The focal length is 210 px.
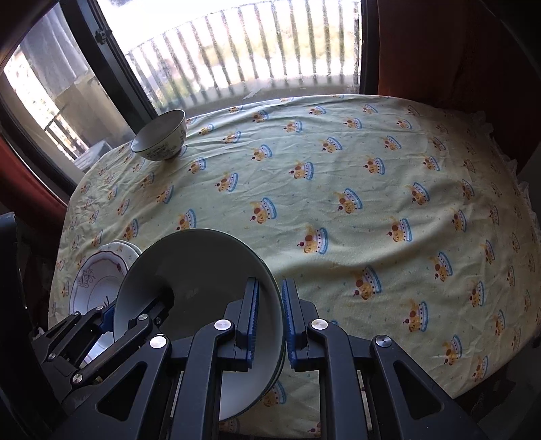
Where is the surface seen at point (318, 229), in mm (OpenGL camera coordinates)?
(62, 3, -255)

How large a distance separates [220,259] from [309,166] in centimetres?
23.0

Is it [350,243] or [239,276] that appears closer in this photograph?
[239,276]

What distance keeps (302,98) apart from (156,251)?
1.420 feet

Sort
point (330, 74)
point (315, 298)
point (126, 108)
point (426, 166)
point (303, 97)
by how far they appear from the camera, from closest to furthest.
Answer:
point (315, 298) → point (426, 166) → point (303, 97) → point (126, 108) → point (330, 74)

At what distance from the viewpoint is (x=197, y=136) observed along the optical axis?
39.4 cm

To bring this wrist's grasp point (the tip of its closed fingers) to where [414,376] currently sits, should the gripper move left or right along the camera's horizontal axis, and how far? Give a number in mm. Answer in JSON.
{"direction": "right", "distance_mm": 49}

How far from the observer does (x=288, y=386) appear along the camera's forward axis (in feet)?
0.589

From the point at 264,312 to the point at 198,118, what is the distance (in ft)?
1.576

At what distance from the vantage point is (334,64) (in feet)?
4.686

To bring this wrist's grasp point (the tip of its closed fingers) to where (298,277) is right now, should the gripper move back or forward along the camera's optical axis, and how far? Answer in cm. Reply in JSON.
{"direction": "forward", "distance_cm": 10.3}

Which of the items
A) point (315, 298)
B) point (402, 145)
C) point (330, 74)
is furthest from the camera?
point (330, 74)

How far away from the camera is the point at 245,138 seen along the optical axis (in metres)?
0.359

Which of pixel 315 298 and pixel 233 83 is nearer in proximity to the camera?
pixel 315 298

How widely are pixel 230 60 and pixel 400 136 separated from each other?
190.4cm

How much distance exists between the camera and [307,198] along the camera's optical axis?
27.6 centimetres

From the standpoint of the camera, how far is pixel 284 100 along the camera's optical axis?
1.302 ft

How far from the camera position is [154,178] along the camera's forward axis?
35.9cm

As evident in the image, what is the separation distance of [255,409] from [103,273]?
0.287 meters

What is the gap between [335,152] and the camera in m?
0.309

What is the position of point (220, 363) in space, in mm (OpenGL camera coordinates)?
(-18, -48, -64)

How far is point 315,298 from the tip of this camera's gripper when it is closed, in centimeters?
11.1

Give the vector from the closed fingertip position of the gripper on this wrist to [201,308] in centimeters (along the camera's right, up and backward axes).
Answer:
(-5.0, -1.9, -1.0)

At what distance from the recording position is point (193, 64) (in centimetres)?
142.0

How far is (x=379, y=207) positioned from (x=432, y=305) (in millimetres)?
150

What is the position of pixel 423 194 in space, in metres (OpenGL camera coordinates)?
(0.232, 0.056, -0.246)

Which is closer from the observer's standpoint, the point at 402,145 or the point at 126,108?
the point at 402,145
